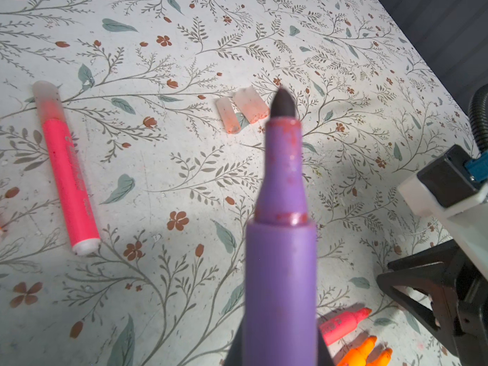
Suppose the purple pen at pixel (279, 318) slid a tiny bit left within the picture. Would its on-screen distance from the pink pen at pixel (82, 230) grow?
Answer:
no
In a depth map coloured red for near and blue for far, would the translucent pinkish pen cap at pixel (47, 98) be redder than the purple pen at pixel (279, 318)?
Answer:
no
If this photo were flipped horizontally, which side of the orange pen at pixel (352, 364) would the translucent pinkish pen cap at pixel (47, 98) appear on, right or left?
Answer:
right
Suppose a haze effect is added that grows stronger toward the bottom of the picture; which of the translucent pinkish pen cap at pixel (47, 98) or the purple pen at pixel (279, 318) looks hazier?
Answer:
the purple pen
If we want the pink pen at pixel (82, 230) and the purple pen at pixel (279, 318) less likely to touch, which way should the pink pen at pixel (82, 230) be nudged sideways in the picture, left or right?
Answer:
left
First claim: the purple pen at pixel (279, 318) is nearer the camera than the pink pen at pixel (82, 230). Second claim: the pink pen at pixel (82, 230) is nearer the camera than the purple pen at pixel (279, 318). Which is true, the first claim or the second claim?
Answer:
the first claim
